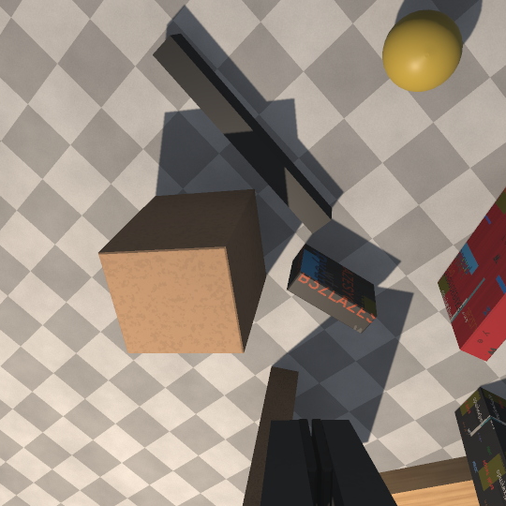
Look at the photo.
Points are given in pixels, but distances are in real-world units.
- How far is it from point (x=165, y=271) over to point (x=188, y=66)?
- 5 in
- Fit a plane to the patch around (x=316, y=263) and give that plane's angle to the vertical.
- 0°
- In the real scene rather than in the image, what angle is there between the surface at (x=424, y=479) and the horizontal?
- 90°
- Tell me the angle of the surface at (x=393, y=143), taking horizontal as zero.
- 0°
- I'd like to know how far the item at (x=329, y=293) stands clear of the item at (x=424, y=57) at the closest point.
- 5 in
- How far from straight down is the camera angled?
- 28°
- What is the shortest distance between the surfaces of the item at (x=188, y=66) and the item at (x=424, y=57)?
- 3 in
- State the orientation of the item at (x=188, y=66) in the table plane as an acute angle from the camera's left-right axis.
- 47°
